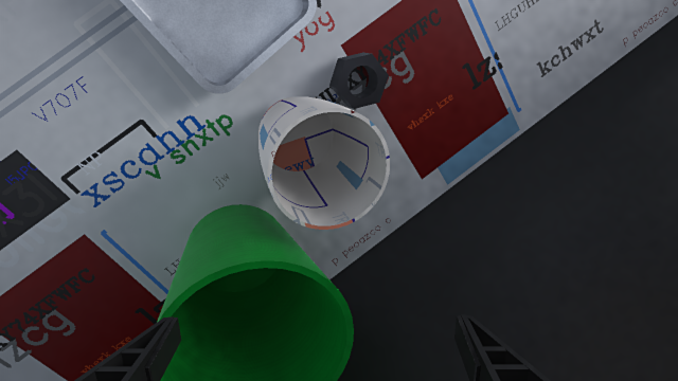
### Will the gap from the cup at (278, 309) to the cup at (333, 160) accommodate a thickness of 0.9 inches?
no

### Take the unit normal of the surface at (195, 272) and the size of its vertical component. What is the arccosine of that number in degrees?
approx. 82 deg

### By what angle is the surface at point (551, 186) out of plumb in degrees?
approx. 0 deg

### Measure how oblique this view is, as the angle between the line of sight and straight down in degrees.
approx. 26 deg

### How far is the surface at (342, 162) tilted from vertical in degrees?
approx. 6 deg

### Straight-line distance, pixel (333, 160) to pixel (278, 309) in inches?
approx. 3.4 inches

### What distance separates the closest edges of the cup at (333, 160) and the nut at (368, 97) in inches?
approx. 0.3 inches

